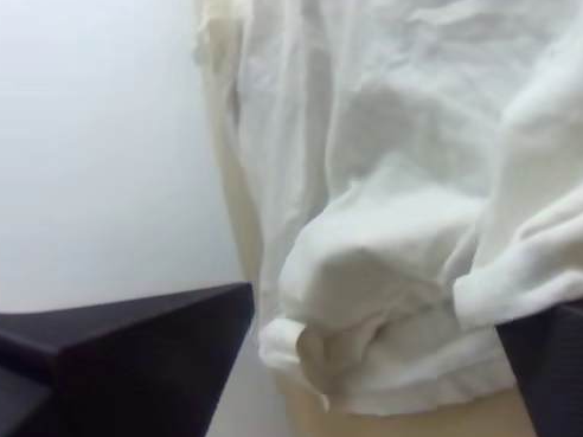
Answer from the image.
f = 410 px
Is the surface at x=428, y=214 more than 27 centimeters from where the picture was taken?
no
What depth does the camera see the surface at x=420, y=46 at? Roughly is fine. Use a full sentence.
From the viewpoint of this photo, the surface at x=420, y=46 is 18 centimeters away.
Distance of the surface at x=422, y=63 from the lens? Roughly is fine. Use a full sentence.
The distance between the camera and the surface at x=422, y=63 comes out to 18 centimeters.
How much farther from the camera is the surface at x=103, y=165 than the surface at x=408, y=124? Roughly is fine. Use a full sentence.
The front-to-back separation from the surface at x=408, y=124 back to the surface at x=103, y=165 is 53 centimeters.
